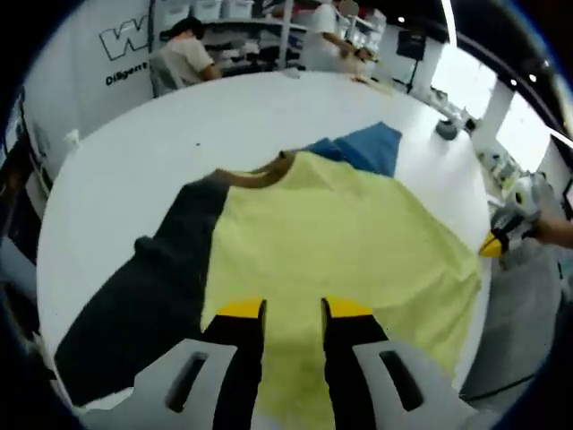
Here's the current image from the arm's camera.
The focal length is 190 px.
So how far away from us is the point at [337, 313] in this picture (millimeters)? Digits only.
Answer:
89
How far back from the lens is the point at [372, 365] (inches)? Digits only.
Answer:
1.9
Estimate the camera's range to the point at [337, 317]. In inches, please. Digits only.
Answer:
3.3
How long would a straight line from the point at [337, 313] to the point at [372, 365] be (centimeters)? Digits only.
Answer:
4.1
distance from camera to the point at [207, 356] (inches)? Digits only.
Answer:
2.0
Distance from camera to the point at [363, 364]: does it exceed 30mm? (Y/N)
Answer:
Y
